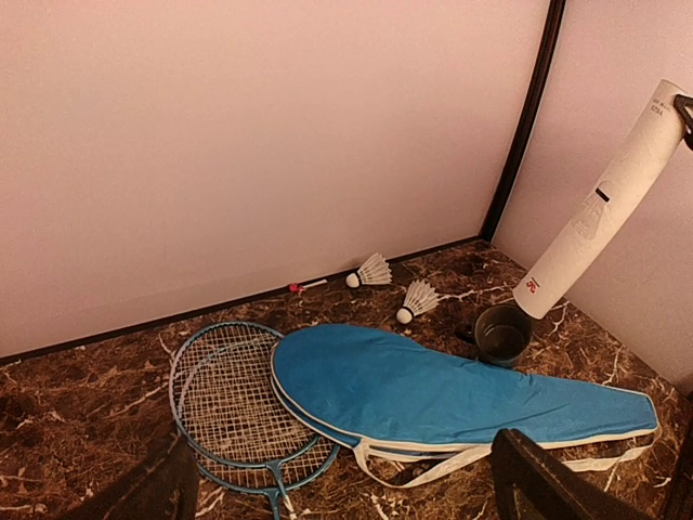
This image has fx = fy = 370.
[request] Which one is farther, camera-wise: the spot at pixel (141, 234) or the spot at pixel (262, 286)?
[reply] The spot at pixel (262, 286).
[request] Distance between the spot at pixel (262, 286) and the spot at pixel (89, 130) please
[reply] 39.5 centimeters.
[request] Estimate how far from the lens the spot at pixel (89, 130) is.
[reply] 36.0 centimeters.
